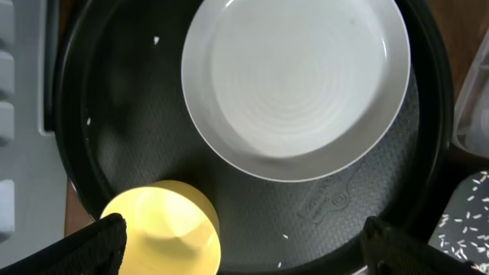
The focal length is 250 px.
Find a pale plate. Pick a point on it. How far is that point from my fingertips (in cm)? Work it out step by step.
Where the fingertips would meet: at (241, 227), depth ≈ 9.5 cm
Pale plate: at (296, 64), depth ≈ 22.2 cm
Forward = object depth - fingertip depth = 22.2 - 9.5 = 12.7 cm
Right of the fingertips ≈ 4.8 cm
Down from the fingertips ≈ -10.0 cm
Straight-line distance = √(forward² + right² + down²) = √(12.7² + 4.8² + (-10.0)²) = 16.9 cm
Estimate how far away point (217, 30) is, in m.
0.21
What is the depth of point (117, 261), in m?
0.09
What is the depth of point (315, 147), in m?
0.24
